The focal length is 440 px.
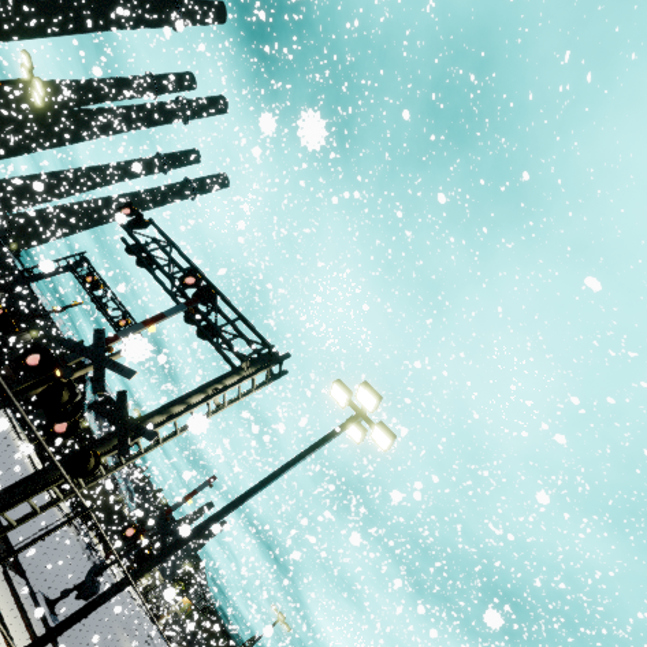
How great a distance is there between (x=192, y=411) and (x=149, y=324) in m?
2.49

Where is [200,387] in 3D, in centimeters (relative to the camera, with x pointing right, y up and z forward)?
(-331, -180, 1174)

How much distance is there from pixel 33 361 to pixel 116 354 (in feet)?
5.47

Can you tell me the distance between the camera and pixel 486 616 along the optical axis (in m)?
3.34

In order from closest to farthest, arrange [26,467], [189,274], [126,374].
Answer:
[126,374]
[189,274]
[26,467]

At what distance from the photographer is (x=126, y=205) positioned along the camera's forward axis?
51.4 ft

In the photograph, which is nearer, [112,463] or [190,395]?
[190,395]

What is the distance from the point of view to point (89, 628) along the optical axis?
2041 cm

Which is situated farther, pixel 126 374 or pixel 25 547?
pixel 126 374

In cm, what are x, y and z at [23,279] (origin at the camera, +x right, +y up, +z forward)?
(-1731, 234, 2609)

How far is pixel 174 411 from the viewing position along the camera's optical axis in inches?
441

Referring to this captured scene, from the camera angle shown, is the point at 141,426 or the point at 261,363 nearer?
the point at 141,426

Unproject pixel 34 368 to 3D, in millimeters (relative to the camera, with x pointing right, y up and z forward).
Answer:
(-6362, -1060, 9786)

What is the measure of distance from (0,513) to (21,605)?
6376 millimetres

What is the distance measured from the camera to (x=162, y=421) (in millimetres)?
10653

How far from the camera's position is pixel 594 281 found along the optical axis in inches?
128

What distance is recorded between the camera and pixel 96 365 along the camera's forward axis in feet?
33.5

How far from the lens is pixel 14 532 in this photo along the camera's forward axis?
18.8 m

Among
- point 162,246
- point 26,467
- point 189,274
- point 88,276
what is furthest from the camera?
point 26,467

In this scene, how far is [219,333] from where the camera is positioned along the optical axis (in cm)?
1284

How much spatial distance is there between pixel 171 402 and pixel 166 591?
7412 millimetres

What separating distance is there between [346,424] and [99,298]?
21236 mm

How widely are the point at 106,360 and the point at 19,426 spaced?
150ft
